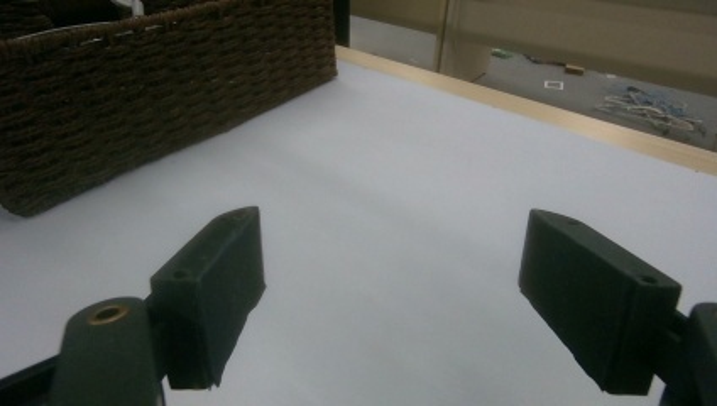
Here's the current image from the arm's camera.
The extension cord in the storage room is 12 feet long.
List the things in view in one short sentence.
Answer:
In view are two dark gripper fingers, a dark brown woven basket, a white tabletop with a light wooden edge, and a tangled pile on the floor behind.
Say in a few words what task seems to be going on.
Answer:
No clear task; the open gripper is empty
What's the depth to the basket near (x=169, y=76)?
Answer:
0.331 metres
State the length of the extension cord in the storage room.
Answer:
The extension cord in the storage room is 12 feet long.
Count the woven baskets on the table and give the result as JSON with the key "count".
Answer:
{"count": 1}
